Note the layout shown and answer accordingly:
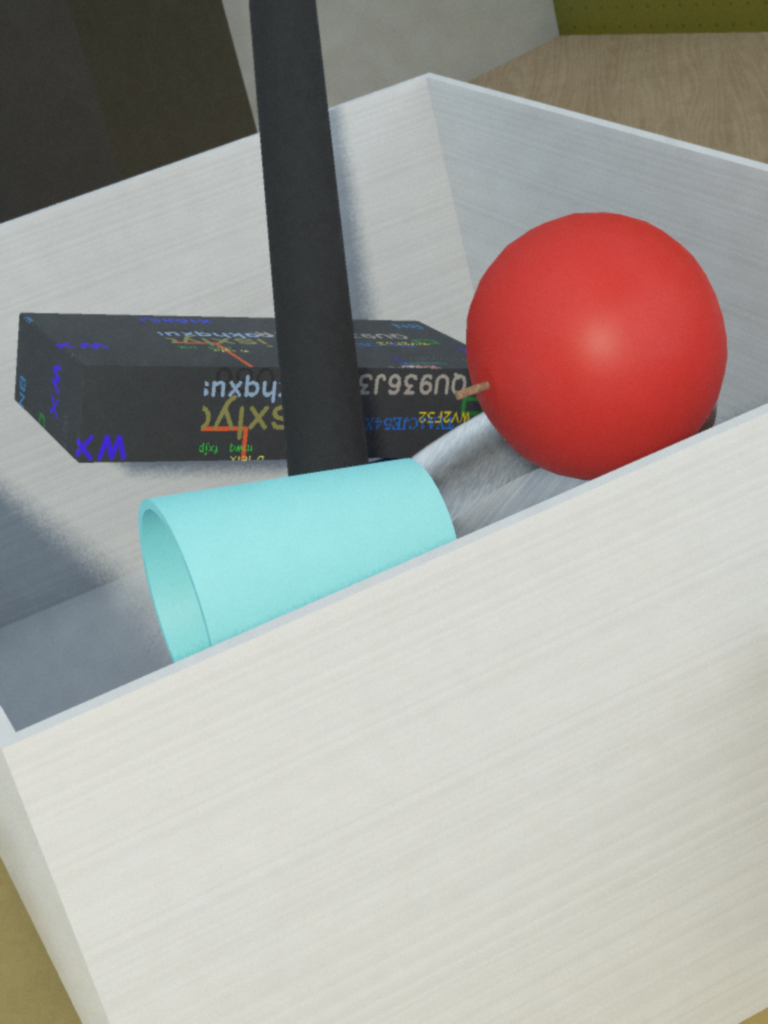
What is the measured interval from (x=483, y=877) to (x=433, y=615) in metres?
0.073

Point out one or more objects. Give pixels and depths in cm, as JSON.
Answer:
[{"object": "box", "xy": [221, 386], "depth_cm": 65.7}]

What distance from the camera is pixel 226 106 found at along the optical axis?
2.354m

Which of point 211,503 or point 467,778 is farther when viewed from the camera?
point 211,503

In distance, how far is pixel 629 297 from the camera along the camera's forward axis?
51.0 cm

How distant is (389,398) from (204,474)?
156 mm

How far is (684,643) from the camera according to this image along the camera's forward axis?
17.56 inches

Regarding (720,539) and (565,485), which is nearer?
(720,539)

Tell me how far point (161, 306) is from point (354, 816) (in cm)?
40.5

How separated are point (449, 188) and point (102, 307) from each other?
0.167m

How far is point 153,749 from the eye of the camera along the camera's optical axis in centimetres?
39.4

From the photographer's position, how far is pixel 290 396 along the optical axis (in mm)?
568

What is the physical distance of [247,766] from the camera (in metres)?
0.405

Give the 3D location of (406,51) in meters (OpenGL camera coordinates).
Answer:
(0.054, 1.111, -4.431)

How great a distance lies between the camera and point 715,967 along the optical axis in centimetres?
48.7

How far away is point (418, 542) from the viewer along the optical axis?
1.686ft

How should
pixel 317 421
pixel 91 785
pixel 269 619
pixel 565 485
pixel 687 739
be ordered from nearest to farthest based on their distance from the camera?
pixel 91 785, pixel 687 739, pixel 269 619, pixel 317 421, pixel 565 485

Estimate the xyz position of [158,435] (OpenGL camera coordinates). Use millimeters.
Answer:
(-80, 27, -652)
